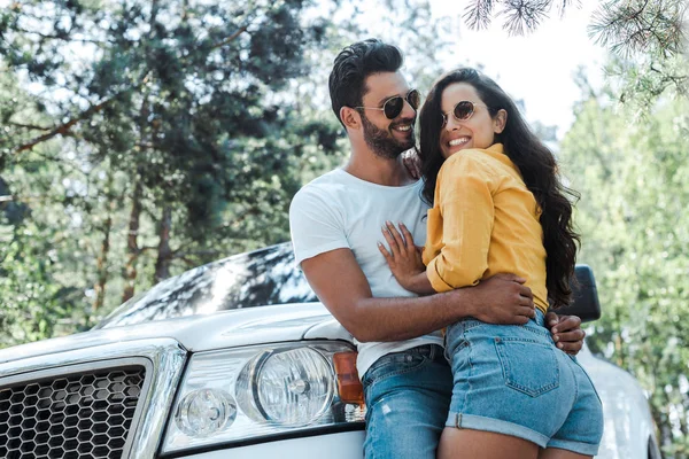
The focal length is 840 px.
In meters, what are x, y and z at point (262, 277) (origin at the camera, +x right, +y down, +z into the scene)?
(-0.37, 0.22, 3.82)

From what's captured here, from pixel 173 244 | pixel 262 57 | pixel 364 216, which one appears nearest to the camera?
pixel 364 216

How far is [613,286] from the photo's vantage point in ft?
78.3

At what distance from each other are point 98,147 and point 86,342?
9294 mm

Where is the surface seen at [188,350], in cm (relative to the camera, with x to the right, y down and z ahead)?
(-45, 35, 241)

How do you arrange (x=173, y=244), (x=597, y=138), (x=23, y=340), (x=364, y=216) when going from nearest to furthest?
(x=364, y=216) < (x=23, y=340) < (x=173, y=244) < (x=597, y=138)

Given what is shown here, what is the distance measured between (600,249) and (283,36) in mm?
22434

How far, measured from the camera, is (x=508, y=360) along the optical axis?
2168mm

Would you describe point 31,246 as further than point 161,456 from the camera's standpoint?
Yes

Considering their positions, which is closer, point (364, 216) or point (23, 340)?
point (364, 216)

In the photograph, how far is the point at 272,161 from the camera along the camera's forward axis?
13.3 metres

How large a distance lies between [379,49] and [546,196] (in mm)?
855

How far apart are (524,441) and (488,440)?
3.9 inches

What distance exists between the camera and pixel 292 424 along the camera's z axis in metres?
2.29

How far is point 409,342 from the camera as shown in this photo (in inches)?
98.7

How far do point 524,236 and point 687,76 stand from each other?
80.0 inches

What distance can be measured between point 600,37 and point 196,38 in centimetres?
864

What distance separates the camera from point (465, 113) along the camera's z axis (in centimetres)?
275

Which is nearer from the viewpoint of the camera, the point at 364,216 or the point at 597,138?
the point at 364,216

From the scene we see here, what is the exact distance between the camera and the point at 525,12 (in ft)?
13.4

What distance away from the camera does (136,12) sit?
11523 mm

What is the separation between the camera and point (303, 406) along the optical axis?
2326 mm

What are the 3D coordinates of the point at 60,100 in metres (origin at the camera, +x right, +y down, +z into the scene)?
(-3.79, -1.72, 11.17)
